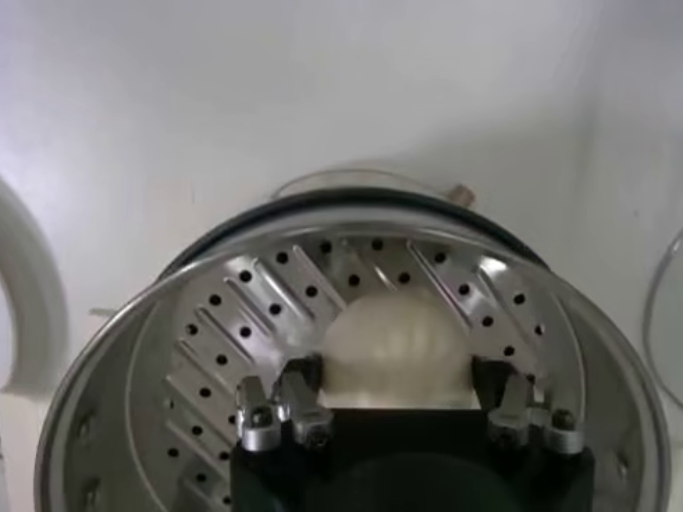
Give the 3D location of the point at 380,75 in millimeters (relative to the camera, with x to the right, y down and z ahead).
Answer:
(32, -143, 361)

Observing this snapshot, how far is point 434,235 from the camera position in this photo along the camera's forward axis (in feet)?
0.586

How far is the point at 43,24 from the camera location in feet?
1.140

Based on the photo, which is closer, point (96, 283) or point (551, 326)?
point (551, 326)

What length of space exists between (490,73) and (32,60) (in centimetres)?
35.0

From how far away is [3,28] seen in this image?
348 millimetres

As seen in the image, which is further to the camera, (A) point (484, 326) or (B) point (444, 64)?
(B) point (444, 64)

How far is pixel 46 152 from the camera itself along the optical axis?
37.5 centimetres

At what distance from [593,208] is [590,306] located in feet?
0.767

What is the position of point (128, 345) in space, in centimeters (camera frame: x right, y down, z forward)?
(-11.4, 4.8, 25.2)

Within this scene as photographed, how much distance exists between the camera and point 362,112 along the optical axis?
0.369 meters

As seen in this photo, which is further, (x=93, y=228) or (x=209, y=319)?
(x=93, y=228)

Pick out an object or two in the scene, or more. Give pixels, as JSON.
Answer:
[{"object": "steamed baozi", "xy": [391, 341]}]

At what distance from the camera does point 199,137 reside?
0.373 meters

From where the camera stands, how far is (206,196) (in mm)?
388

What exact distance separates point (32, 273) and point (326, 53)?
1.013 feet

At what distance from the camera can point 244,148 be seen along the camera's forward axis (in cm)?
37.6

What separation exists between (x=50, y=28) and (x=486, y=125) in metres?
0.339
